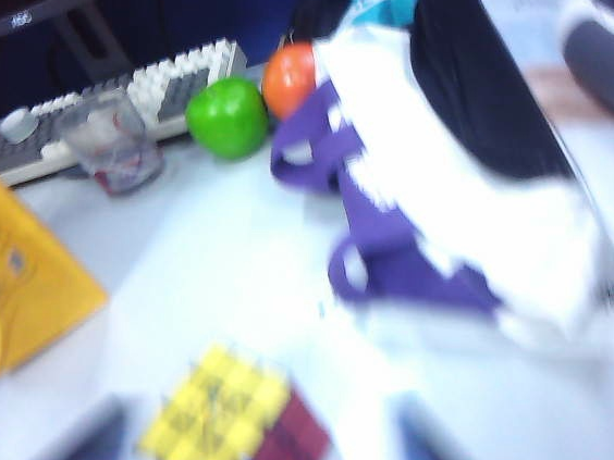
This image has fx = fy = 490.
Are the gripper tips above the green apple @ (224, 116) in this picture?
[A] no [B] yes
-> A
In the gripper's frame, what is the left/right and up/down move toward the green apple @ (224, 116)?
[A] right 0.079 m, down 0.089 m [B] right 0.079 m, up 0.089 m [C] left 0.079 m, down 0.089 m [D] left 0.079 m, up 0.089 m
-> C
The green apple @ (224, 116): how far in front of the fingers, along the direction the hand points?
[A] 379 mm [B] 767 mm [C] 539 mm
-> A
